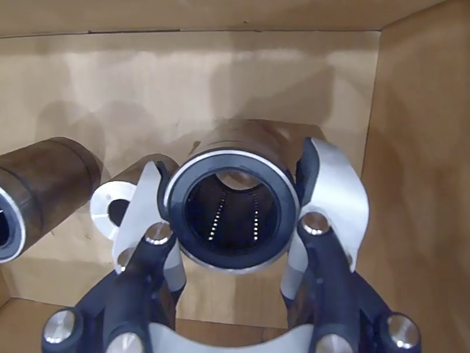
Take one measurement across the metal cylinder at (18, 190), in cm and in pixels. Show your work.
Real size ≈ 4.8 cm
Edges: (4, 154), (39, 239)
Size in pixels = √((39 - 4)² + (239 - 154)²) = 92 px
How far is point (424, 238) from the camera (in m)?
0.10
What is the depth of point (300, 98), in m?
0.16
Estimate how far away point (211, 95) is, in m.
0.17
